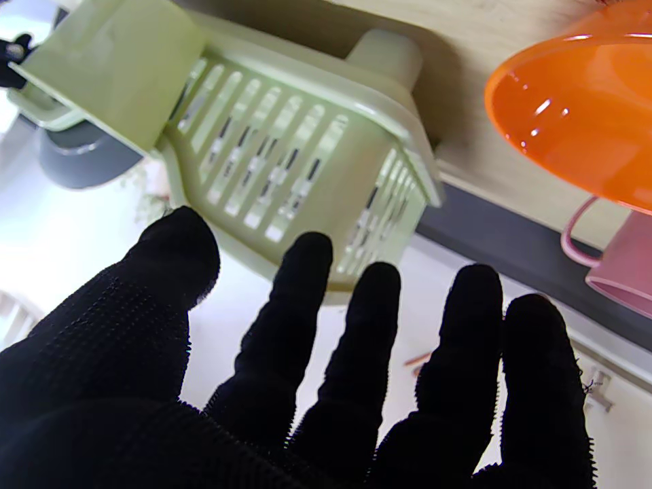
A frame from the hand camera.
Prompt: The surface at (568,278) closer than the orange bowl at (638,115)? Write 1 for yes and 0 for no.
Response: 0

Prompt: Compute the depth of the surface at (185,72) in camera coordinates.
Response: Around 291 mm

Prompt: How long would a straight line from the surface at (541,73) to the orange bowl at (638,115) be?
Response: Around 66 mm

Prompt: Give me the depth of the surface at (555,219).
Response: Around 487 mm

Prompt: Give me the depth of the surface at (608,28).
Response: Around 117 mm

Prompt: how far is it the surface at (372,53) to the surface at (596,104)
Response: Around 144 mm

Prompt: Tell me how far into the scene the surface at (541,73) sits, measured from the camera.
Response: Around 172 mm

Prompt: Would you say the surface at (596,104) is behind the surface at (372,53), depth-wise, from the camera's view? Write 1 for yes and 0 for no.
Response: 0

